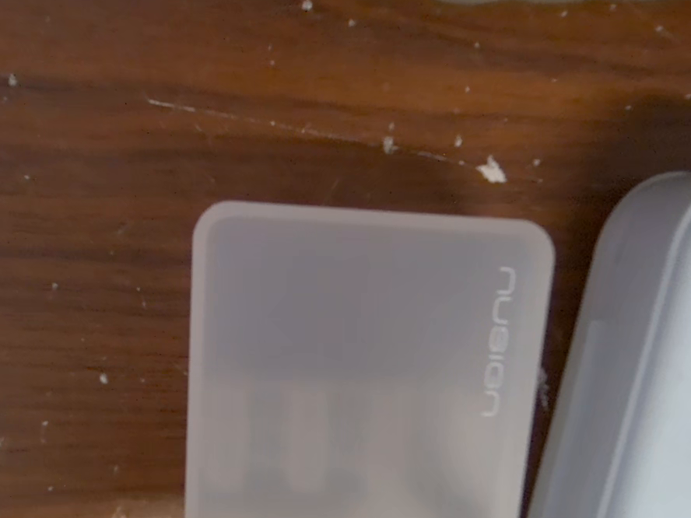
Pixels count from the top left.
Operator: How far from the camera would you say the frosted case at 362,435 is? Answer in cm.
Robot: 10.1 cm
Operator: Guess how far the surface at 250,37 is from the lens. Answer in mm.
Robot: 117 mm
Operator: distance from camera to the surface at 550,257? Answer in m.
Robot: 0.107 m
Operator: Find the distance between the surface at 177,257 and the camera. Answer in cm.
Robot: 11.6 cm
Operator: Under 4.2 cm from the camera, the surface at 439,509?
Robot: No
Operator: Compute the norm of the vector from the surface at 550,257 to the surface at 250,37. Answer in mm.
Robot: 75 mm
